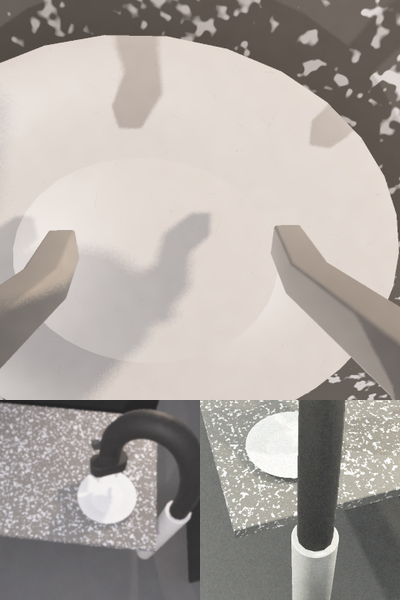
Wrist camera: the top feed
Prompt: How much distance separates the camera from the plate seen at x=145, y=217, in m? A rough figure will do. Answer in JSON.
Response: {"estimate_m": 0.16}

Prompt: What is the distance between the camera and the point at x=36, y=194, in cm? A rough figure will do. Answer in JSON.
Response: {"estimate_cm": 15}

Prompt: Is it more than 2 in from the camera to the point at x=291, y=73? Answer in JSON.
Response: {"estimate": true}

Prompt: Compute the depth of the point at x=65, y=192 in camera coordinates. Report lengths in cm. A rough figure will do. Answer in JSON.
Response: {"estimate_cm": 15}

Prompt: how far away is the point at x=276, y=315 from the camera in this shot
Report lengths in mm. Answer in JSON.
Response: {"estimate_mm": 189}

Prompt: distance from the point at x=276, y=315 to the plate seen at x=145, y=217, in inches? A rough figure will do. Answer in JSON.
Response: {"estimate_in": 3}

